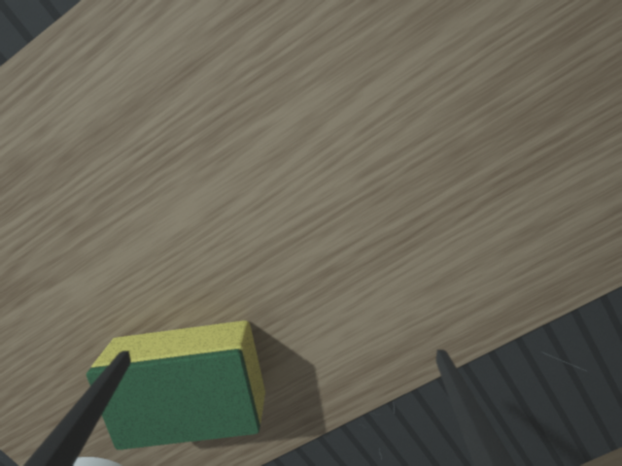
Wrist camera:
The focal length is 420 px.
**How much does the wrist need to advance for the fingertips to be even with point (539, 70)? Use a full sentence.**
The approach depth from the fingertips to point (539, 70) is about 15.7 centimetres.

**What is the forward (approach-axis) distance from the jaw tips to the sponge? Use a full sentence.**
The axial distance from the jaws to the sponge is 10.7 centimetres.

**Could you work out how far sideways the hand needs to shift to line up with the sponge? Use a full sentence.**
Seen from the wrist camera, the sponge is offset from the fingertips by 7.2 centimetres left.

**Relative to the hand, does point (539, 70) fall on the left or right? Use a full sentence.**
Point (539, 70) lies to the gripper's right.

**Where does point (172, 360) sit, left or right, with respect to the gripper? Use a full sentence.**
From the hand's current position, point (172, 360) is to the left.

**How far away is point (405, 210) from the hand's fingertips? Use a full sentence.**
Point (405, 210) sits 16.6 centimetres from the gripper's fingertips.

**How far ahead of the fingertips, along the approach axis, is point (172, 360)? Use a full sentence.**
Ignoring sideways offset, point (172, 360) is ahead of the fingertips along the gripper's pointing direction by 10.8 centimetres.

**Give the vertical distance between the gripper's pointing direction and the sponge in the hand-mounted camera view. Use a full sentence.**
To bring the jaws onto the sponge vertically in the wrist view, the gripper should travel 11.0 centimetres down.

